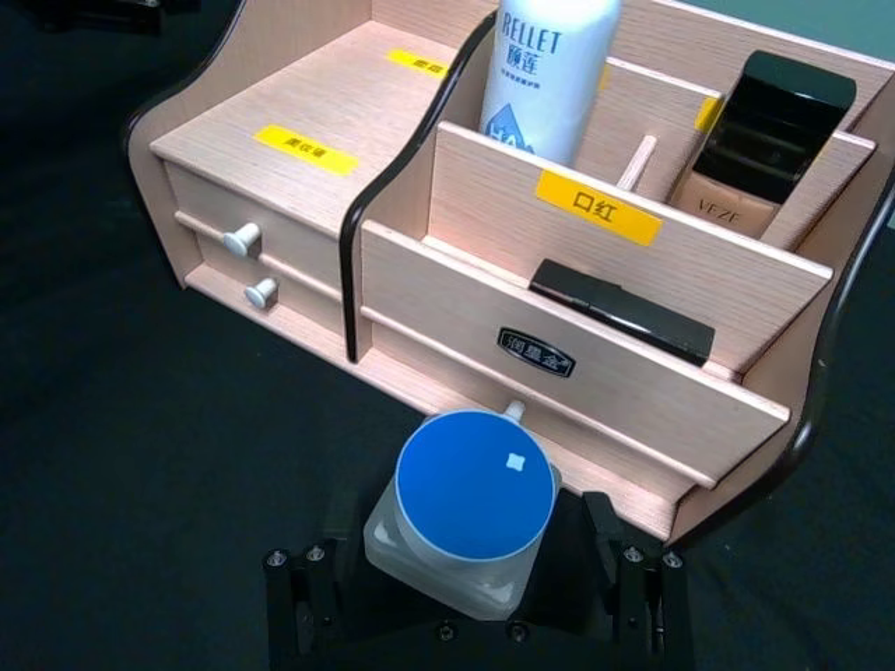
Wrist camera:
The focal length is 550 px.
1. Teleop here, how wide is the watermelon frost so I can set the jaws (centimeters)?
Roughly 5.1 centimeters.
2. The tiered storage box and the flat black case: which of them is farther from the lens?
The tiered storage box, I'd say.
